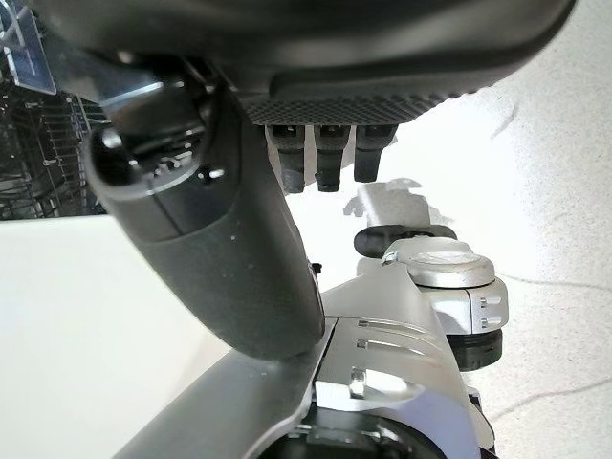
camera proximity the spot at x=301, y=166 vs the spot at x=440, y=157 ... spot at x=301, y=166
the spot at x=442, y=306 camera distance (m) ... 0.250
farther of the spot at x=245, y=228 and the spot at x=484, y=362 ... spot at x=484, y=362
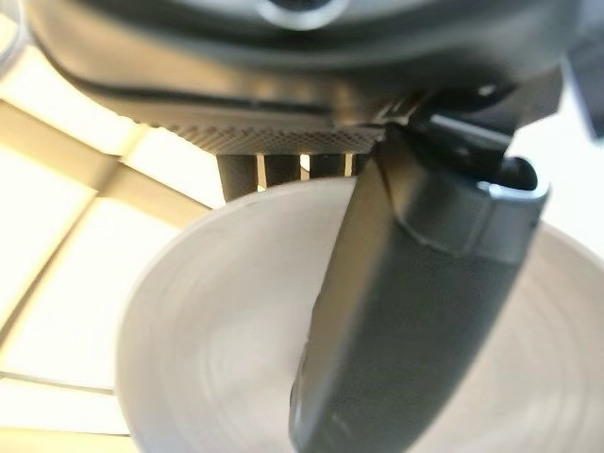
camera proximity the spot at x=422, y=385 vs the spot at x=509, y=309 ... spot at x=422, y=385
the spot at x=150, y=421 camera distance (m) ... 0.130
farther of the spot at x=310, y=433 and the spot at x=276, y=285 ... spot at x=276, y=285
